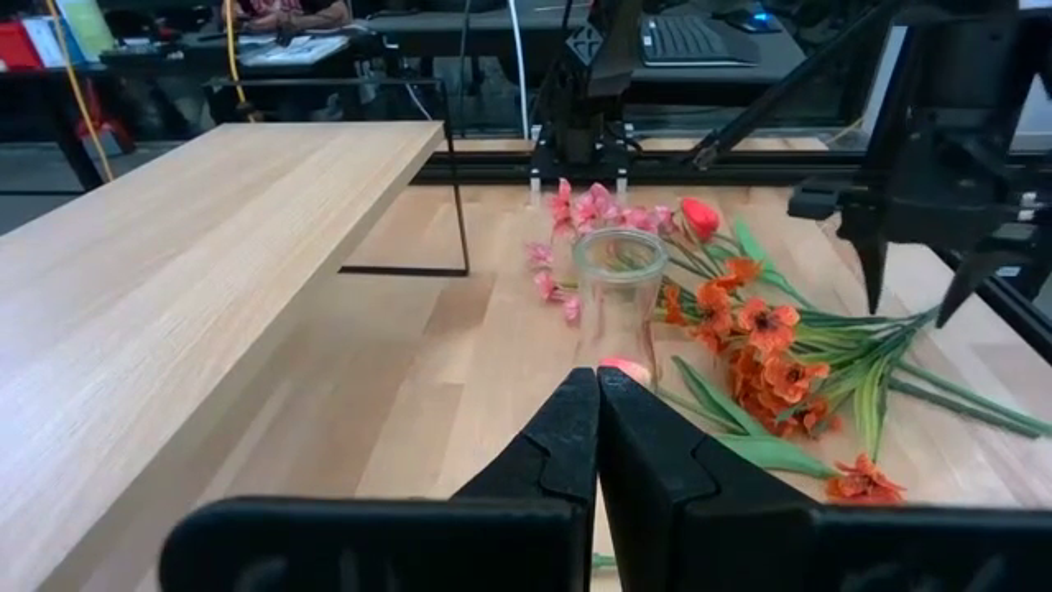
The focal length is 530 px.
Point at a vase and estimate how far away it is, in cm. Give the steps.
Pixel: (618, 254)
Opposite edges: (580, 303), (654, 309)
Span in pixels = √((654 - 580)² + (309 - 303)²) = 74 px
Actual span ≈ 3.7 cm
Depth = focal length × actual span / span in pixels = 530 × 3.7 / 74 = 26.5 cm
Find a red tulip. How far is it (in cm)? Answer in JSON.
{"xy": [699, 214], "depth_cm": 53.4}
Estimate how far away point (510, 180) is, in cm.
68.8
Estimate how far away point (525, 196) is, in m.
0.66
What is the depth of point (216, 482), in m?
0.33
